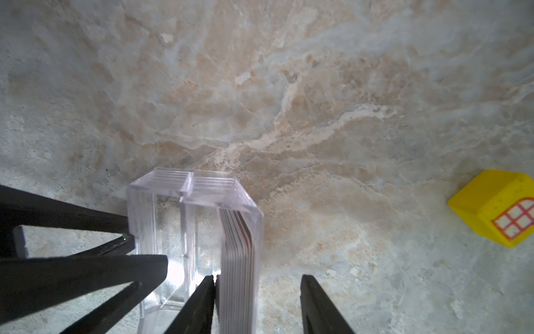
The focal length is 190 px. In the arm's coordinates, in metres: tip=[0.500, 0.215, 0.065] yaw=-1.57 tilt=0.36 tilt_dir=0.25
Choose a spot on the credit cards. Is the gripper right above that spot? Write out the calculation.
Credit cards: at (236, 260)
Going straight down, the gripper lands at: (255, 288)
Error right in the picture ≈ -0.004 m
Error up in the picture ≈ 0.027 m
Picture right, in the arm's axes = (cos(yaw), sin(yaw)) = (cos(-1.57), sin(-1.57)) = (0.001, -1.000)
Picture up, in the arm's axes = (-sin(yaw), cos(yaw)) = (1.000, 0.001)
Move = error right * picture right + error up * picture up = -0.004 * (0.001, -1.000) + 0.027 * (1.000, 0.001) = (0.027, 0.004) m
Target = tip + move = (0.500, 0.215) + (0.027, 0.004) = (0.527, 0.219) m
Distance to move = sqrt(0.027^2 + 0.004^2) = 0.027 m
Lined up (within 0.02 m)? 0.027 >= 0.02, so no
